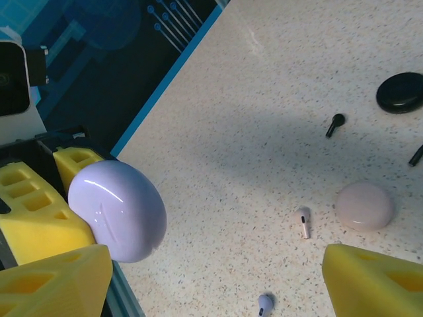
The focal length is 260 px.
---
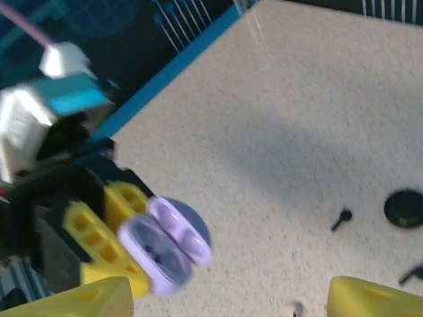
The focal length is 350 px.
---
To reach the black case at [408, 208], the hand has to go right.
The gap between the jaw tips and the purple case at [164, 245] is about 11.6 cm.
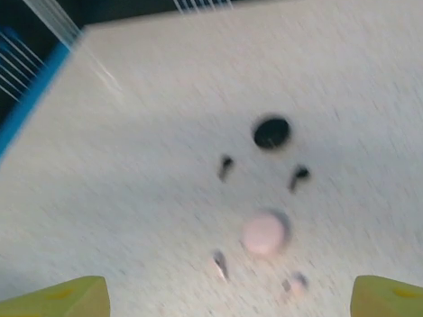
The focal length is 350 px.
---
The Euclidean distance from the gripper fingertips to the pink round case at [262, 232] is 28.9 cm.
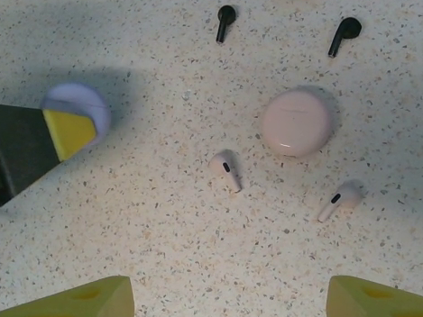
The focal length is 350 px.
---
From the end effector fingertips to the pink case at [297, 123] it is 17.1 cm.
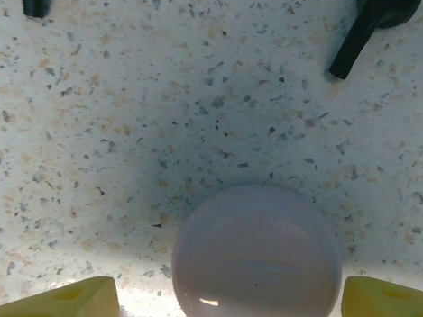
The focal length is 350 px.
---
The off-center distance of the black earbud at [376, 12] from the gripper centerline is 4.0 cm right.
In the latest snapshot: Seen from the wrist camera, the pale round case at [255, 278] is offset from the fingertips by 0.7 cm right.
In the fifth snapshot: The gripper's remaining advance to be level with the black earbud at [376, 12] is 3.6 cm.
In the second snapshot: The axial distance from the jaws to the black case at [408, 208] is 26.5 cm.
